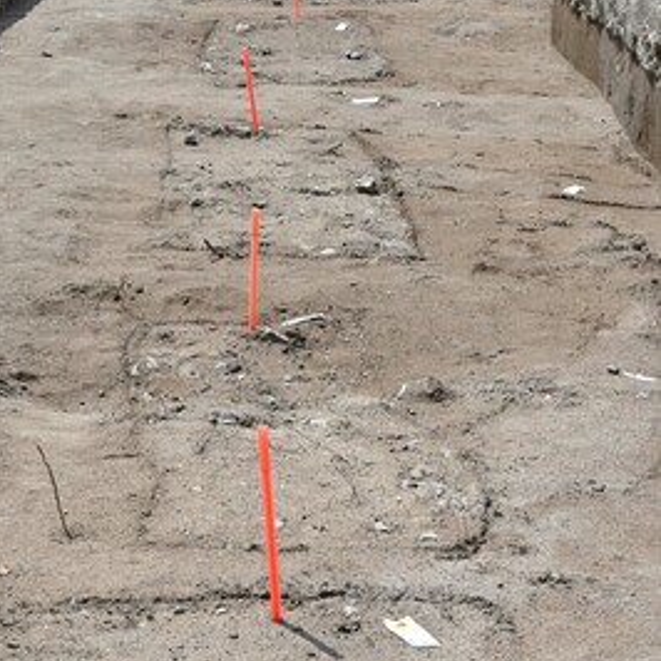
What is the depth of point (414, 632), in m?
4.023
